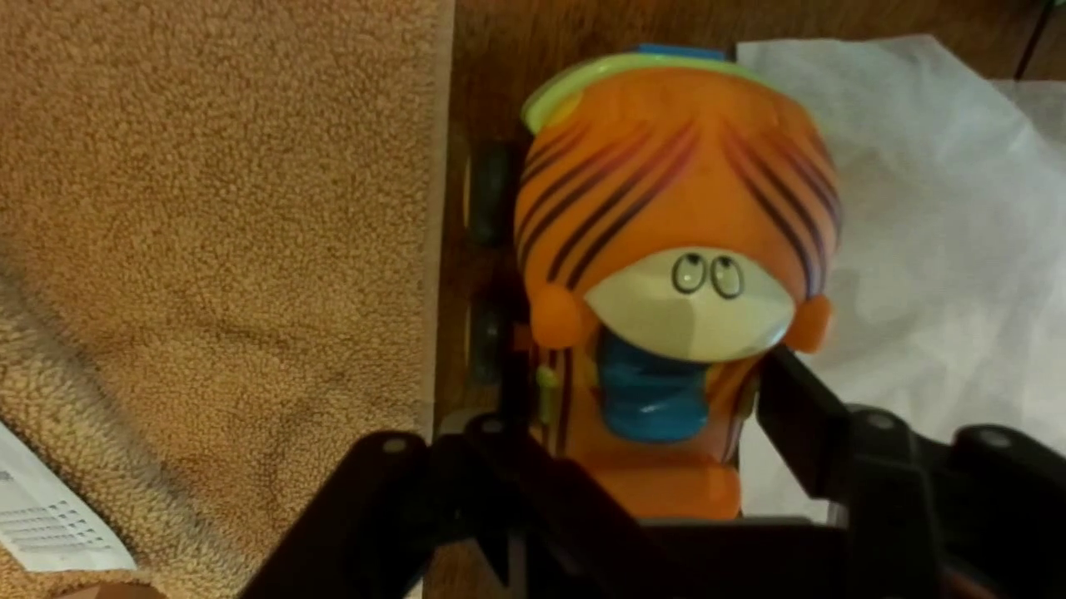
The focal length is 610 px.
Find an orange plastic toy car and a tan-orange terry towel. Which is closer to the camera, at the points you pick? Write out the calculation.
Orange plastic toy car: at (671, 219), depth ~ 12.5 cm
Tan-orange terry towel: at (223, 126), depth ~ 16.4 cm
Compare the depths: 12.5 < 16.4
Closer: orange plastic toy car
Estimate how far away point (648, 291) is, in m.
0.127
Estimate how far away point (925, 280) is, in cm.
18.8
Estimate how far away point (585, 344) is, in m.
0.141
